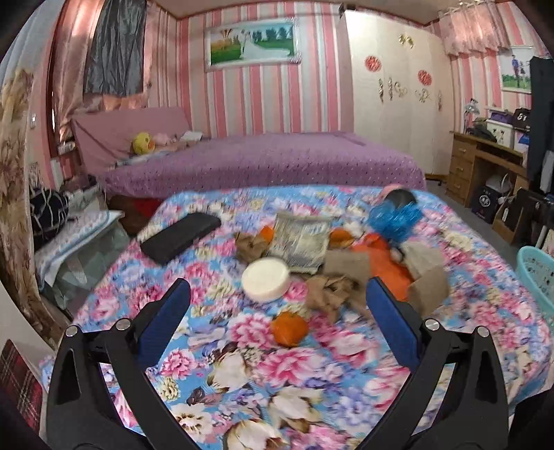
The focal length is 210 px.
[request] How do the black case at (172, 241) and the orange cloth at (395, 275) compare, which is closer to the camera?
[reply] The orange cloth.
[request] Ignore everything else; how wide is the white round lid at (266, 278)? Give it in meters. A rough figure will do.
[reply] 0.06m.
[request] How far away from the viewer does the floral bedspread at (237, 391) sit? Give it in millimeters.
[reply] 140mm.
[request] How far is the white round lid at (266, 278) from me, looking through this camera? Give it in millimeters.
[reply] 247mm.
